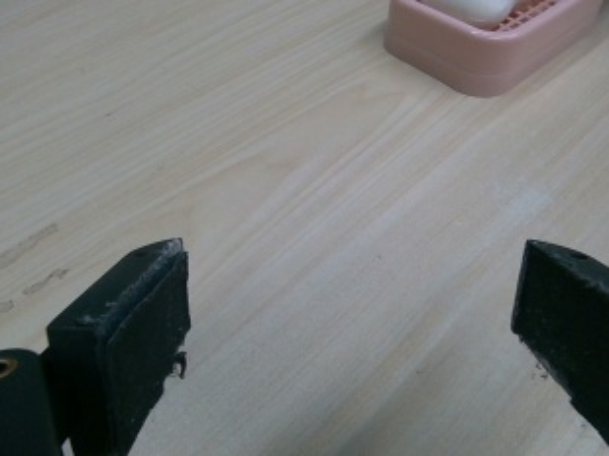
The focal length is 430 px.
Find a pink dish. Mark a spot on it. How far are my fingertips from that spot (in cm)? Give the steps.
Where the fingertips would meet: at (350, 264), depth ≈ 11.4 cm
Pink dish: at (480, 59), depth ≈ 22.1 cm
Ahead = object depth - fingertip depth = 22.1 - 11.4 = 10.7 cm
Right of the fingertips ≈ 7.7 cm
Down from the fingertips ≈ -9.9 cm
Straight-line distance = sqrt(ahead^2 + right^2 + down^2) = sqrt(10.7^2 + 7.7^2 + (-9.9)^2) = 16.5 cm
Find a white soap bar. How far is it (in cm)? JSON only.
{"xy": [484, 18], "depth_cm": 22.0}
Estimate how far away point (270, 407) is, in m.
0.149
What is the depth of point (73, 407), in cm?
6.8
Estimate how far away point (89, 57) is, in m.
0.273
